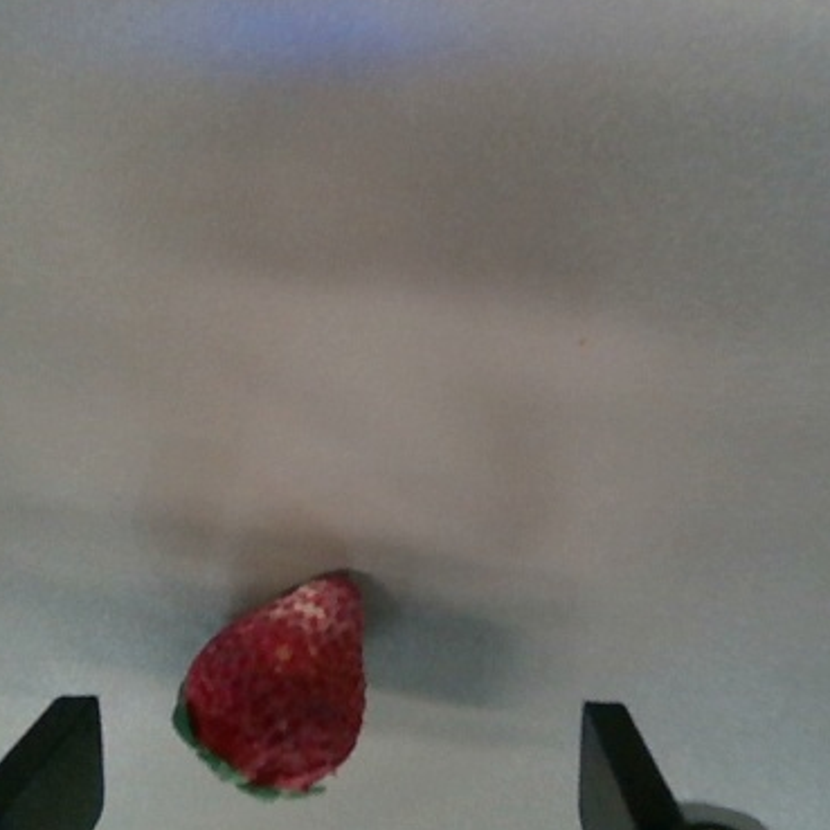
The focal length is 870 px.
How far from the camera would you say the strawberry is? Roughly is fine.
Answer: Roughly 6 inches
